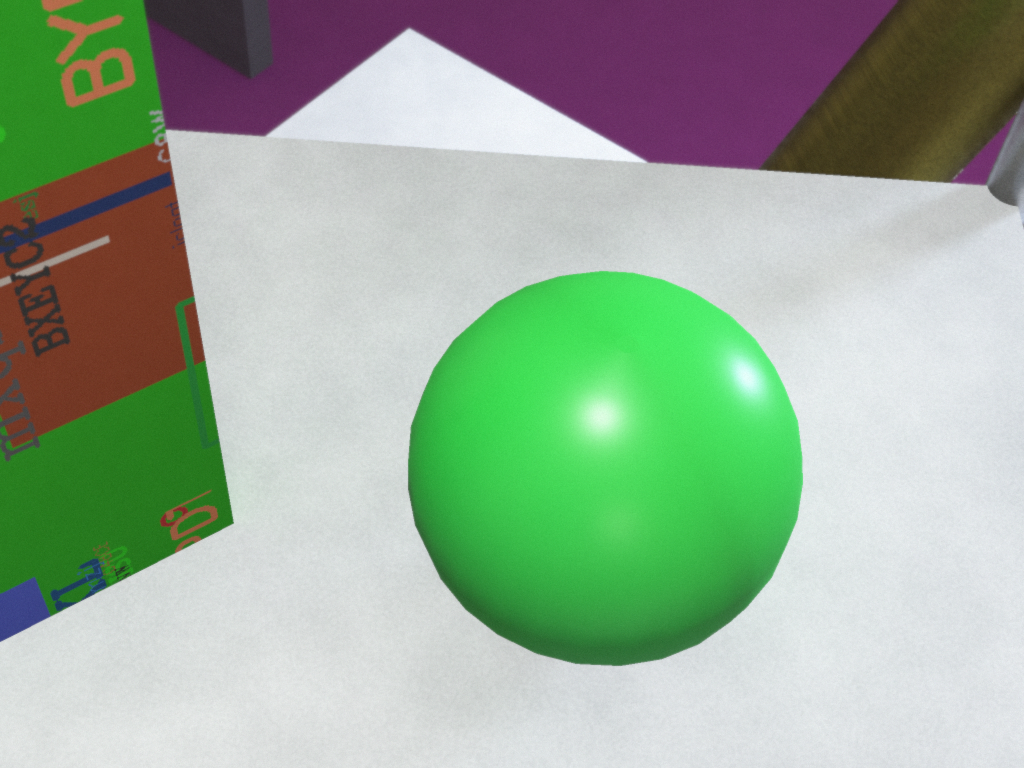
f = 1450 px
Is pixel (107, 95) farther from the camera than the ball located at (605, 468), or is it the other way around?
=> ball located at (605, 468)
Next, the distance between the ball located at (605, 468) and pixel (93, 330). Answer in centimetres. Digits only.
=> 9
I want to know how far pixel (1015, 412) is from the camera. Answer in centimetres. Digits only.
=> 33
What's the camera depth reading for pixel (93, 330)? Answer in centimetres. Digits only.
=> 23
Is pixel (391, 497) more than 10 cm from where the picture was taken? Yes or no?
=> yes
